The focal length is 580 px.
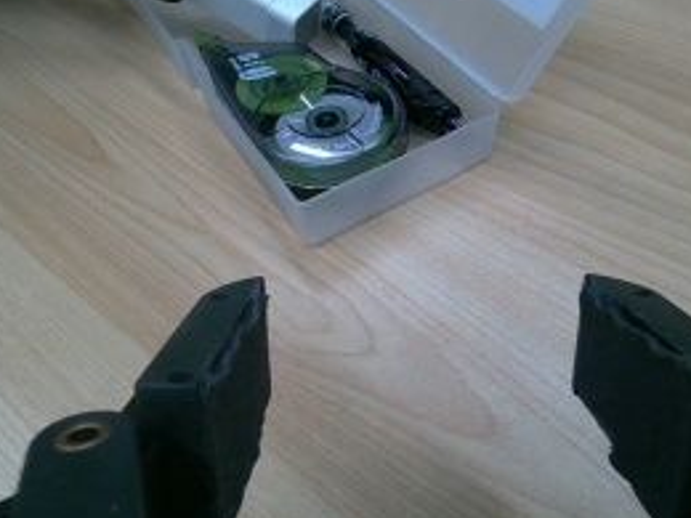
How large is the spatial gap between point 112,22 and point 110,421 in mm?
235

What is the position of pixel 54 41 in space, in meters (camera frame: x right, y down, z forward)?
(-0.121, -0.091, 0.249)

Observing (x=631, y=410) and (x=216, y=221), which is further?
(x=216, y=221)

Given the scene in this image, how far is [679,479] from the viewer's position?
0.068 meters

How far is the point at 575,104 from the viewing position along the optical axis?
19.9 centimetres

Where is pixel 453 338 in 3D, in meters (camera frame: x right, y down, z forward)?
(0.028, 0.021, 0.149)

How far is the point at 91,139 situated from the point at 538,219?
155 millimetres

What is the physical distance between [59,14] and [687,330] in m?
0.280

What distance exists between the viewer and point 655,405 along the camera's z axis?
2.87 inches

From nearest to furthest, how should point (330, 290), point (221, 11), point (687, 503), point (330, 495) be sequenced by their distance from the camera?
point (687, 503) < point (330, 495) < point (330, 290) < point (221, 11)

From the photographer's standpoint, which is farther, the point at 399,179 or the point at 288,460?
the point at 399,179

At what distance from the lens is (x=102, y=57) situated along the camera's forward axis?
9.42 inches

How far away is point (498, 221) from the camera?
0.171m

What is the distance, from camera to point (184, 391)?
0.066 m

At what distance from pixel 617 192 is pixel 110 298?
6.06 inches

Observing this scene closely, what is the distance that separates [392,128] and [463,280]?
0.175 feet

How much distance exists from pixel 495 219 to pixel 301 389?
0.076 metres

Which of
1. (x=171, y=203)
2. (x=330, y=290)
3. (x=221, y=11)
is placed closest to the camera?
(x=330, y=290)

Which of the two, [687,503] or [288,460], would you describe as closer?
[687,503]

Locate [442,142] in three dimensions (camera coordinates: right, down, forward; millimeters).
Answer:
(29, -34, 170)

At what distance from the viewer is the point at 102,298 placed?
0.167 metres

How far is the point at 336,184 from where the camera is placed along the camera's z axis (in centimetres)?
17.2

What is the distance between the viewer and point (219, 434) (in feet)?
0.224
